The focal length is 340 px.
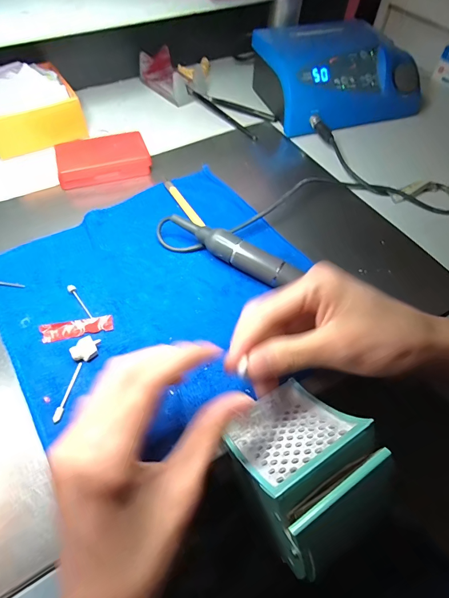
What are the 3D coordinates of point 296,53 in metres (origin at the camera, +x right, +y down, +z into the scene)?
(0.099, -0.338, 0.462)

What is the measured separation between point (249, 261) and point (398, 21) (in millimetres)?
907

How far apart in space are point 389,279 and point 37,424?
345mm

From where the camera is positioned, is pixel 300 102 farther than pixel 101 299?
Yes

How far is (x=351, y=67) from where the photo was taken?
0.466m

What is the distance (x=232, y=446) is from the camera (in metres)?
0.237

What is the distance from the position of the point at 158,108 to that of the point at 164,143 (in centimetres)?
6.7

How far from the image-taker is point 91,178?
1.324 ft

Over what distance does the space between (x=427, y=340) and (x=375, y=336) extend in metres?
0.034

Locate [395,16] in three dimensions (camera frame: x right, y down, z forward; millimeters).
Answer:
(419, -692, 823)

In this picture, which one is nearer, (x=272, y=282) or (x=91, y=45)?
(x=272, y=282)

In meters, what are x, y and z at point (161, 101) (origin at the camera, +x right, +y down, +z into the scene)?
(-0.100, -0.313, 0.532)

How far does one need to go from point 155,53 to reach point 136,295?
1.470ft

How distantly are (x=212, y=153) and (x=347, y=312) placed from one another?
0.334m

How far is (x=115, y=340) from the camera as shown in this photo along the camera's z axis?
11.50 inches

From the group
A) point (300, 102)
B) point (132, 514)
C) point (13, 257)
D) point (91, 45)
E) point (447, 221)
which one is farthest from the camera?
point (91, 45)

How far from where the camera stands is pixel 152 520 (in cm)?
16.5

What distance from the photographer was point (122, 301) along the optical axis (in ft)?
1.027

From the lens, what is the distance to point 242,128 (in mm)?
481

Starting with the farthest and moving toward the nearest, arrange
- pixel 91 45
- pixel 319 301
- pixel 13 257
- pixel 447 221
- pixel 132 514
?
1. pixel 91 45
2. pixel 447 221
3. pixel 13 257
4. pixel 319 301
5. pixel 132 514

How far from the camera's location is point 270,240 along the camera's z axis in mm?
367

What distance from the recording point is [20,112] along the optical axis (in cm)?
41.5

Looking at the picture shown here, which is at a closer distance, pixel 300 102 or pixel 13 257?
pixel 13 257
